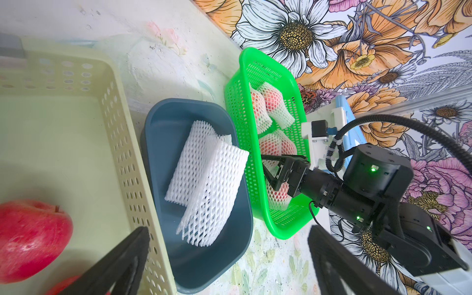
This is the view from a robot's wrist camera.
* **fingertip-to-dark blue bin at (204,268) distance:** 0.198 m
